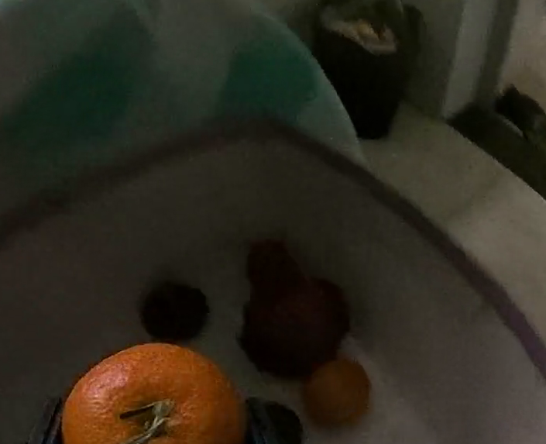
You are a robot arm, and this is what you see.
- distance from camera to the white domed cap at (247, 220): white domed cap not visible
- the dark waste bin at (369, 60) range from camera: 944 mm
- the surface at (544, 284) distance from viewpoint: 894 mm
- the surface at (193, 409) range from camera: 93 mm
